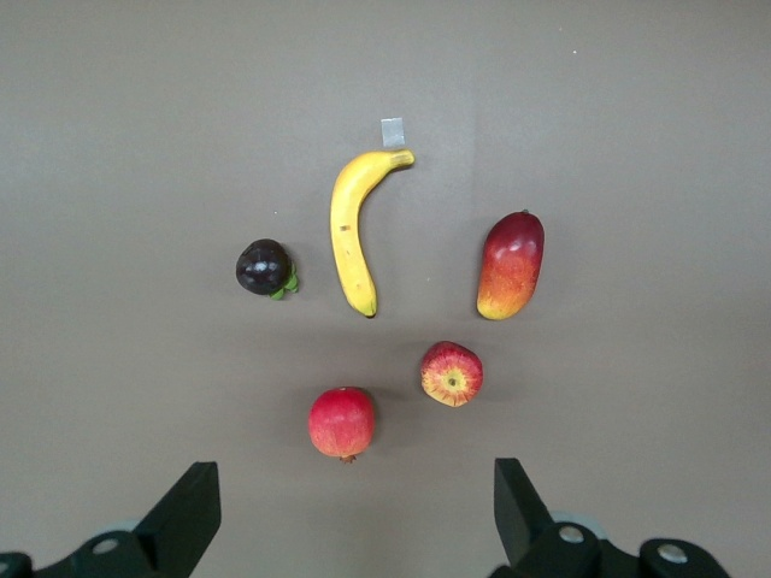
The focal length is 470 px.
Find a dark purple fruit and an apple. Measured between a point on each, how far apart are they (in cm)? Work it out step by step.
Dark purple fruit: pixel (263, 267), depth ≈ 50.3 cm
Apple: pixel (451, 367), depth ≈ 50.9 cm
Difference in the image plane ≈ 23.0 cm
Depth difference = 50.9 - 50.3 = 0.6 cm
Total distance = sqrt(difference in the image plane^2 + depth difference^2) = sqrt(23.0^2 + 0.6^2) = 23.0 cm
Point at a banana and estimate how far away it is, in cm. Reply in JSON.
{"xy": [368, 169], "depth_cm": 49.9}
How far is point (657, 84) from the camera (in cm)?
50.7
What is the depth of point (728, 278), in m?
0.536
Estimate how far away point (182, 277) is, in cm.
56.2
